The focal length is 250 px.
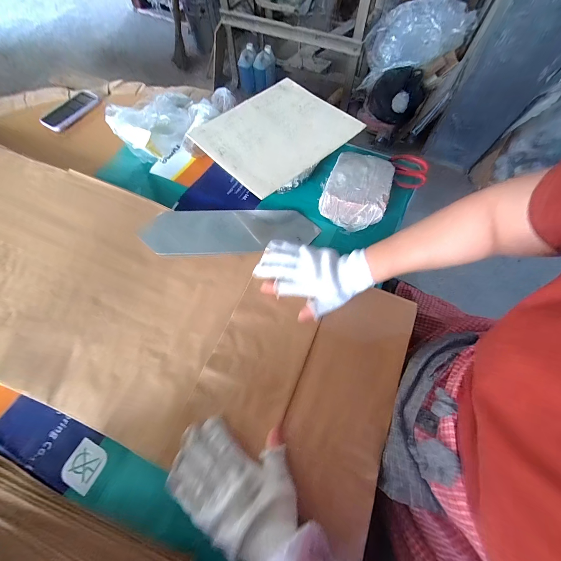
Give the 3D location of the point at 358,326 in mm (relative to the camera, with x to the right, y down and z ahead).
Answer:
(126, 74, 404)

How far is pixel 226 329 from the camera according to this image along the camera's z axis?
1.343ft

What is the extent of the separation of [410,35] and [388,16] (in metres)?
0.177

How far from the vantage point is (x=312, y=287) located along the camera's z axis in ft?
1.357

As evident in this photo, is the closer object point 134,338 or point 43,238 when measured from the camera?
point 134,338

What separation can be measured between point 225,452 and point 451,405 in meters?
0.274

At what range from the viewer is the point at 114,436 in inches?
13.58

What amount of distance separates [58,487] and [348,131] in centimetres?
73.2

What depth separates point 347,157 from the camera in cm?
50.9

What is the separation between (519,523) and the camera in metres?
0.158

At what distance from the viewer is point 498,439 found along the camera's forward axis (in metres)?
0.191

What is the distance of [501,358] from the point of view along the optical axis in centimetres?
21.2

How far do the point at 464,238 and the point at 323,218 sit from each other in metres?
0.245

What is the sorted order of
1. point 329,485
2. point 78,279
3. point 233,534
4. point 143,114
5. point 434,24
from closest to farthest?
point 233,534 < point 329,485 < point 78,279 < point 143,114 < point 434,24

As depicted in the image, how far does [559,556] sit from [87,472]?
1.553 feet

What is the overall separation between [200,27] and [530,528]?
3.035 m

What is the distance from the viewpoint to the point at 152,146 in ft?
1.829

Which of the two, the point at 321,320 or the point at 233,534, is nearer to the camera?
the point at 233,534

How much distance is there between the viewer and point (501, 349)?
21.5 centimetres

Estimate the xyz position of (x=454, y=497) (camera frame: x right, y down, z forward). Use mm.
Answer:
(169, 211, 245)

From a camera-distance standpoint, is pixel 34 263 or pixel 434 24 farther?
pixel 434 24

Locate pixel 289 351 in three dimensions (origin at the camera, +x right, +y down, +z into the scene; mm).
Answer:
(13, 110, 391)

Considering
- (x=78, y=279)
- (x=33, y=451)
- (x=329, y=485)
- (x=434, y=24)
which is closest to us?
(x=329, y=485)
